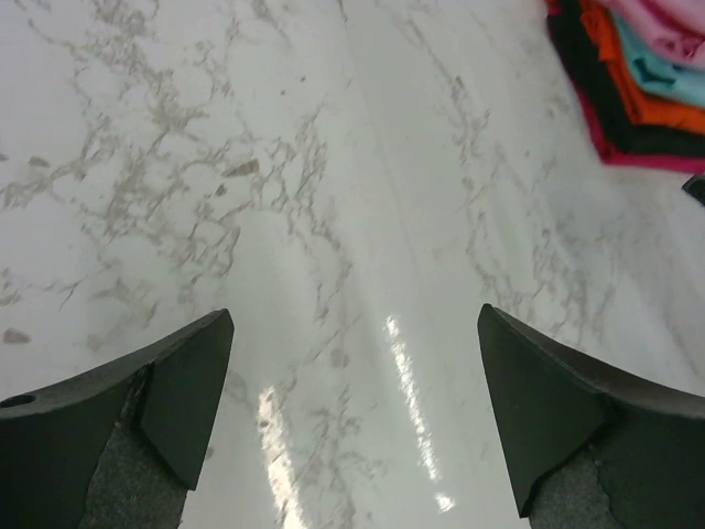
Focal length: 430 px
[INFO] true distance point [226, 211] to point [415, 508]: 218mm
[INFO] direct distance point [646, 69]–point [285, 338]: 468mm
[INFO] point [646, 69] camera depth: 449mm
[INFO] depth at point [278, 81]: 306mm
